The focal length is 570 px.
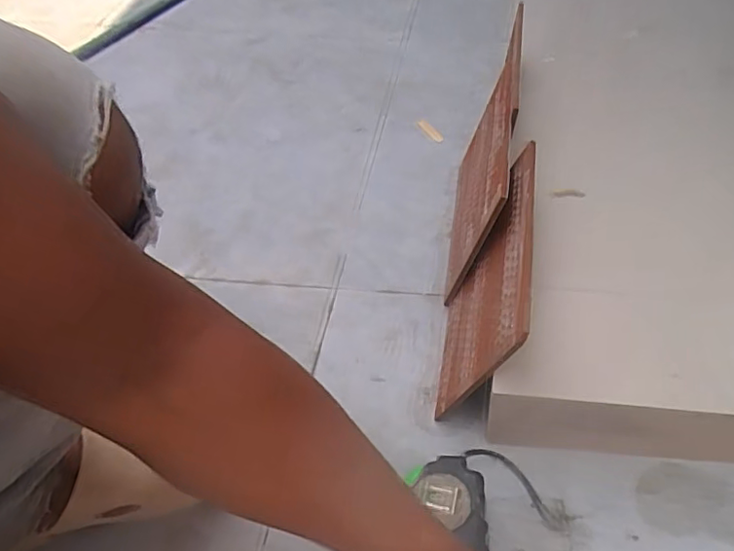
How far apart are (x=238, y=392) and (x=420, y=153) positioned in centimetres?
63.3

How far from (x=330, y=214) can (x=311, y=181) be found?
0.259 feet

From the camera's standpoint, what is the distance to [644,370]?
45.5 cm

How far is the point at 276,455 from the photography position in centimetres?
29.9

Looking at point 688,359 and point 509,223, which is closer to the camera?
point 688,359

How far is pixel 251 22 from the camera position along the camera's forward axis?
3.768ft

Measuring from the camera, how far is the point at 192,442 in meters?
0.287

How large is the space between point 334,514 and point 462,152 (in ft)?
2.094

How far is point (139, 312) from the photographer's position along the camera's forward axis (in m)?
0.267

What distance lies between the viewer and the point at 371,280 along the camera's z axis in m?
0.697

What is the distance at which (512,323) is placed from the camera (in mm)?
455

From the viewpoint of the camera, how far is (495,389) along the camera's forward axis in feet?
1.549

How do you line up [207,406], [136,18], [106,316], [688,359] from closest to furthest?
[106,316], [207,406], [688,359], [136,18]

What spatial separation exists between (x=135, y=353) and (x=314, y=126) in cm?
70.2

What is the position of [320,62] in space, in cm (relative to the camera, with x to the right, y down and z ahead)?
(-7.2, -36.6, 101.6)

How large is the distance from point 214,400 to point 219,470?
3.6cm

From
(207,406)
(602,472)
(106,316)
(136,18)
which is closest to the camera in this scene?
(106,316)

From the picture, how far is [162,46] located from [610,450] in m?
1.019

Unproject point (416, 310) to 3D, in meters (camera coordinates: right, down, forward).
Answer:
(0.060, 0.041, 0.656)

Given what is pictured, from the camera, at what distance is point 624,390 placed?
1.465 feet

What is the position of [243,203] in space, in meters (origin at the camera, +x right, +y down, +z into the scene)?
(-0.160, -0.096, 0.810)

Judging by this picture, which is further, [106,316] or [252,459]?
[252,459]
